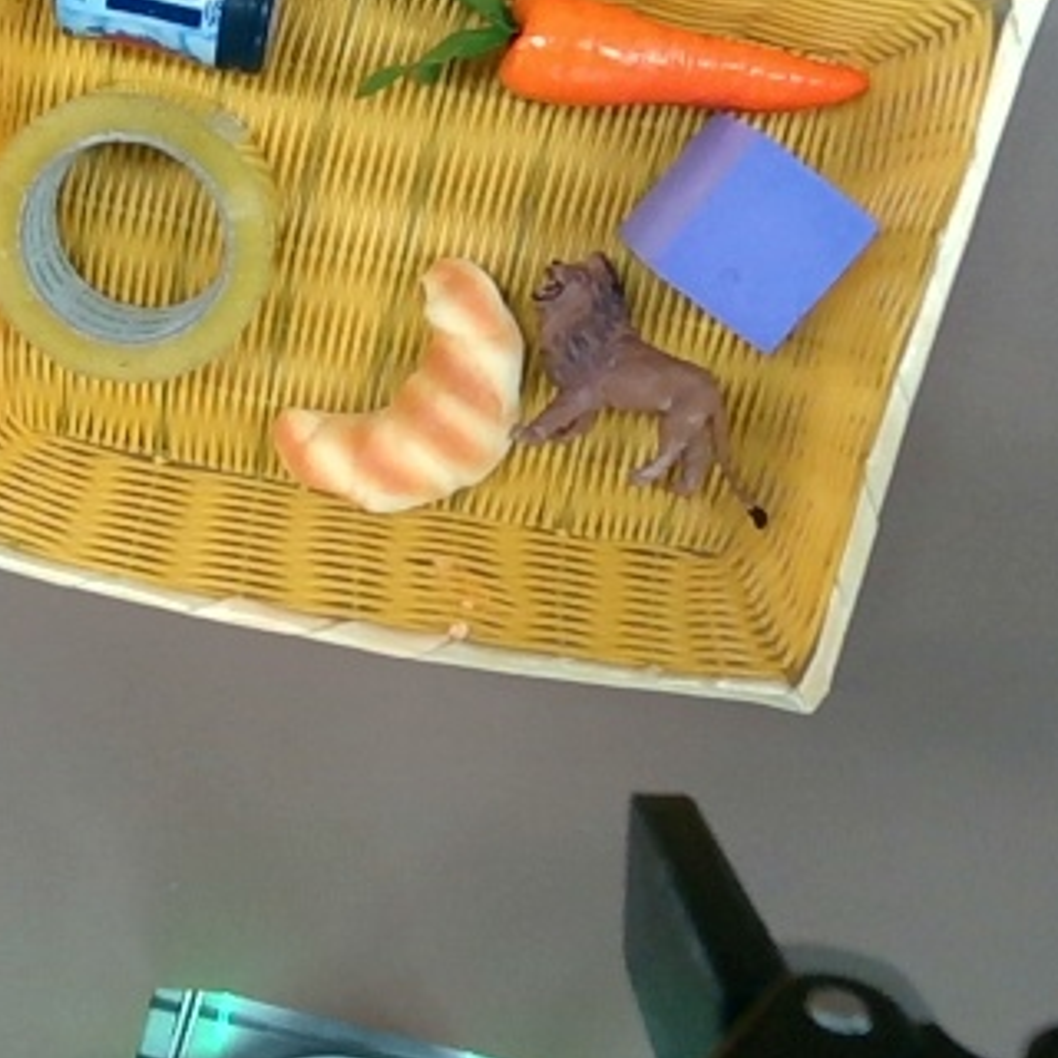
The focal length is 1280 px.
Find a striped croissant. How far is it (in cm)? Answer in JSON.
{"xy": [431, 444], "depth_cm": 51.0}
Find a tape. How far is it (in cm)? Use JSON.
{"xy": [110, 338], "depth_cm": 50.1}
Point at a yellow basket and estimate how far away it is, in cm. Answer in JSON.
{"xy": [147, 494], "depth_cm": 54.4}
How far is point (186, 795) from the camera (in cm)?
61.2
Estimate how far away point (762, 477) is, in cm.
53.2
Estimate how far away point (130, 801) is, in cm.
61.5
